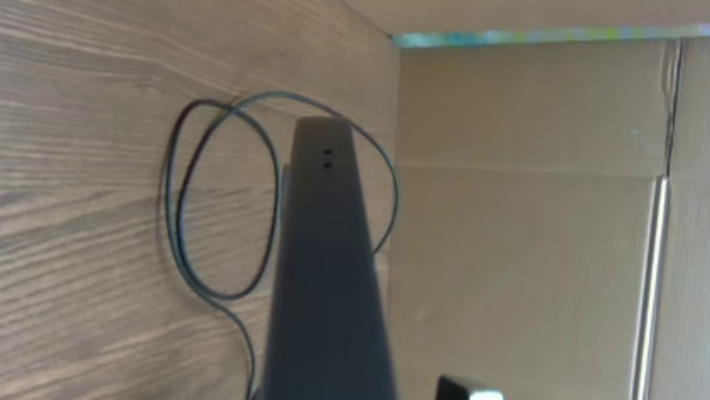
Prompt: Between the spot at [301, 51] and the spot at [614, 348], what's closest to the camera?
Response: The spot at [301, 51] is in front.

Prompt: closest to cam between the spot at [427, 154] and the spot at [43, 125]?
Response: The spot at [43, 125] is closer.

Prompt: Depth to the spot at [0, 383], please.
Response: 32.3 centimeters or so.

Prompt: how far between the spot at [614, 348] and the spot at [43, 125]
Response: Best guess: 89.1 centimeters.

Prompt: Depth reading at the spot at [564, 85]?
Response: That's 92.3 centimeters.

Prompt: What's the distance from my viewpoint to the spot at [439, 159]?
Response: Approximately 100.1 centimeters.

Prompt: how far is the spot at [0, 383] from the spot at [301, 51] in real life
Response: ~47.7 centimeters

